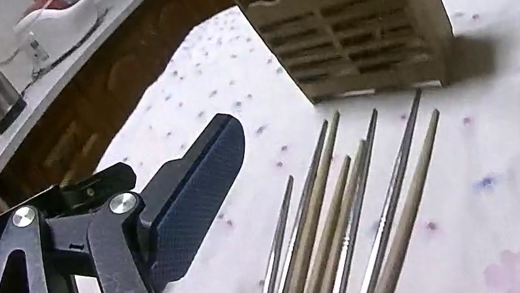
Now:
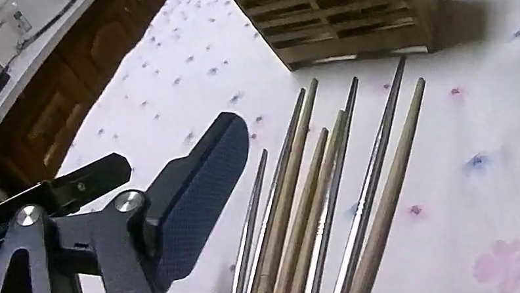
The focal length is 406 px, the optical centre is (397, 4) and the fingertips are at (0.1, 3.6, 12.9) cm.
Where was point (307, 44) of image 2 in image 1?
[330, 79]
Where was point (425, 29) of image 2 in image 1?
[439, 64]
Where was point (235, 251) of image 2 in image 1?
[264, 268]
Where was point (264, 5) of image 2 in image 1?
[290, 44]
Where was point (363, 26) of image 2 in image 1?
[382, 63]
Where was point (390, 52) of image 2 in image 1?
[406, 87]
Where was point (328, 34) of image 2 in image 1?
[350, 70]
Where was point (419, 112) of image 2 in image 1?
[434, 139]
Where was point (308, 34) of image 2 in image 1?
[330, 70]
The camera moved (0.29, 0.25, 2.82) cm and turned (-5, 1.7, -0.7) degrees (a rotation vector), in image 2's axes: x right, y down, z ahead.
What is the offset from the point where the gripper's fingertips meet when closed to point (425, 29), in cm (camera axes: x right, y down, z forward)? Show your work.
Match in image 1: (439, 64)
Lens distortion: small
Corrected for the turn = (439, 64) rotated by (5, -1.7, 0.7) degrees = (426, 28)
Disparity in x = 426 - 425 = 1 px, too small to triangulate
Depth ≈ 29.3 cm
Right of the camera = (x - centre x) * depth / focal length = (425 - 397) * 29.3 / 406 = 2.0 cm
Down from the camera = (y - centre y) * depth / focal length = (29 - 4) * 29.3 / 406 = 1.8 cm
Offset = (right, down, depth) - fingertips = (2.0, 1.8, 29.3) - (0.1, 3.6, 12.9) = (1.9, -1.8, 16.4) cm
Between the fingers? no
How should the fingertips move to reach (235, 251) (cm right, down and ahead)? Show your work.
Match in image 1: (264, 268)
Lens distortion: too large to triangulate
Depth ≈ 21.4 cm
Right of the camera ≈ -10.6 cm
Down from the camera ≈ 16.2 cm
Offset = (right, down, depth) - fingertips = (-10.6, 16.2, 21.4) - (0.1, 3.6, 12.9) = (-10.7, 12.6, 8.5) cm
Between the fingers? no
